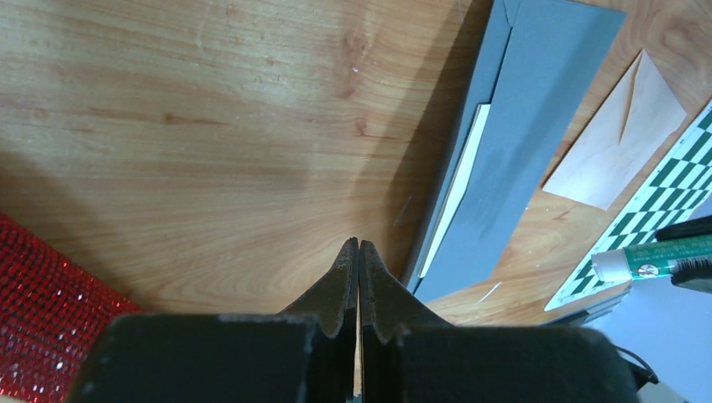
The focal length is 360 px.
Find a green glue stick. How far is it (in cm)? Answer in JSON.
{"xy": [648, 260], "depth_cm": 19.6}
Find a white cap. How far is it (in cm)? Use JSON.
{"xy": [611, 269], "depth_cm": 20.6}
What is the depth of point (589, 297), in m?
0.602
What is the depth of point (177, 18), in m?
0.105
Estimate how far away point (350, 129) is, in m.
0.159
